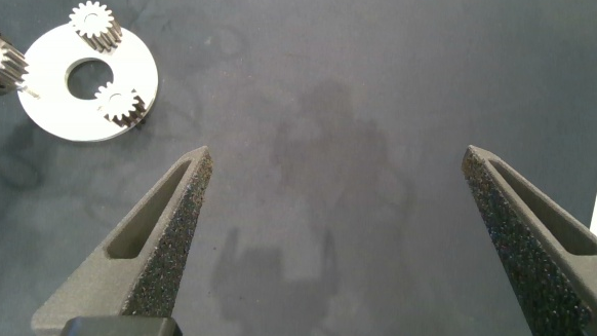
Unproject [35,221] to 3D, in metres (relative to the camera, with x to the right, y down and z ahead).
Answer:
(-0.263, 0.053, 0.336)

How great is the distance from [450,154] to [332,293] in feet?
0.710

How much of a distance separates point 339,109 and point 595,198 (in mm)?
347

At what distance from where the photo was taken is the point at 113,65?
37.0 cm

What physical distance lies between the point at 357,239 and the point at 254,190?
126 millimetres

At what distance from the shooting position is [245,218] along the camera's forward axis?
359 millimetres

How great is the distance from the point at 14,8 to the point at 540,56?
64.7 cm

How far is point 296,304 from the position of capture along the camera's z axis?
1.136ft

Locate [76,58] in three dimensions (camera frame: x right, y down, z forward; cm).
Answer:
(-24.2, -12.0, 36.8)

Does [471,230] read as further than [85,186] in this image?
Yes

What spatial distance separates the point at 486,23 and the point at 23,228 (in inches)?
23.54

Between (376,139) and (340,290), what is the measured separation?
6.95 inches

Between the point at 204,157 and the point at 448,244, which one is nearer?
the point at 204,157

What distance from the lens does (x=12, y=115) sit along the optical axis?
13.94 inches

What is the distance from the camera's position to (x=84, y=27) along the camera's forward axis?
1.121 ft

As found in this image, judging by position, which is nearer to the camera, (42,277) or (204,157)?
(204,157)

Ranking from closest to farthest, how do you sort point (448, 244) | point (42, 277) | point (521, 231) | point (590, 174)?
point (521, 231), point (42, 277), point (448, 244), point (590, 174)

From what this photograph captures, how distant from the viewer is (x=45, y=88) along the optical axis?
14.05 inches

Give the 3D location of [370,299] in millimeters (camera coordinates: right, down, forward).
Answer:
(78, 142, 356)

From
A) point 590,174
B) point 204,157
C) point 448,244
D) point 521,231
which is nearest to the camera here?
point 521,231

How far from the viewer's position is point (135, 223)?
3.48 inches

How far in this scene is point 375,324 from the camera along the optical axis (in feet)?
1.152

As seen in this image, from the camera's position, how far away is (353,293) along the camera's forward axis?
1.165 feet
